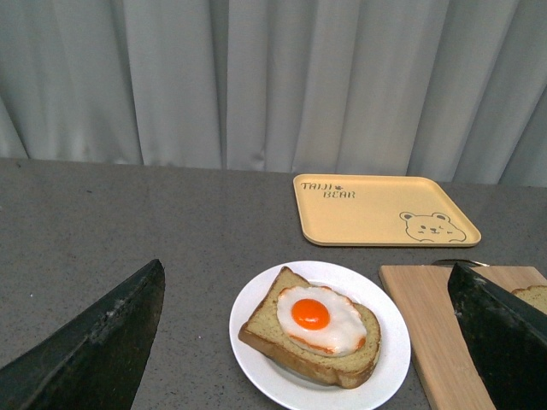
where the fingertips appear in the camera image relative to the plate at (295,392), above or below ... above
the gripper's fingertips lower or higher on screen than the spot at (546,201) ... lower
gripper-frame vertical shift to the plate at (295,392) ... 10 inches down
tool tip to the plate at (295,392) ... 11 inches
